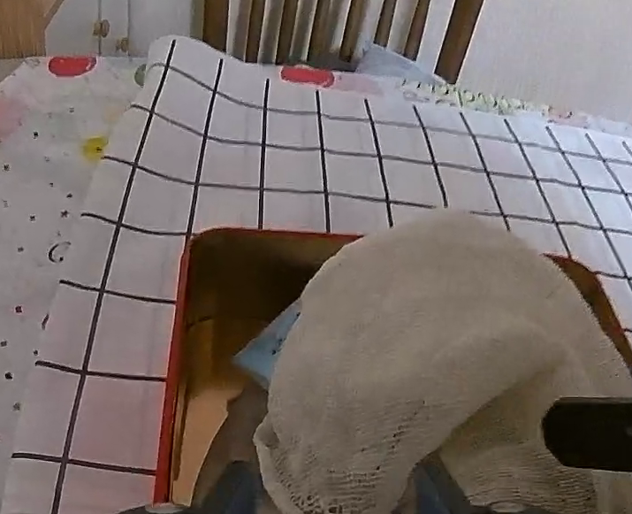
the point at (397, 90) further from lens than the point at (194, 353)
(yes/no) yes
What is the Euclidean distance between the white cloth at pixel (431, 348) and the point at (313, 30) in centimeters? ~97.8 centimetres
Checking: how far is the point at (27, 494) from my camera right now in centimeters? ~22.6 centimetres
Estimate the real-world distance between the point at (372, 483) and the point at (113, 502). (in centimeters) ~10.8 centimetres
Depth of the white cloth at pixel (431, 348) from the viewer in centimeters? ~19.7 centimetres
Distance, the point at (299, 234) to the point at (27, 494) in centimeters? ~15.0 centimetres
